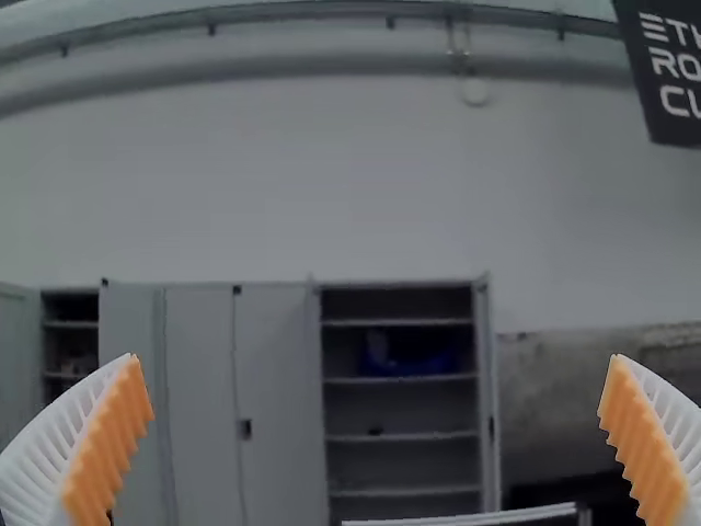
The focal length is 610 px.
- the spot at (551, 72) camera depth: 12.4 ft
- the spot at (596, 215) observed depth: 12.0 ft
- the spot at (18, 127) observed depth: 11.9 ft
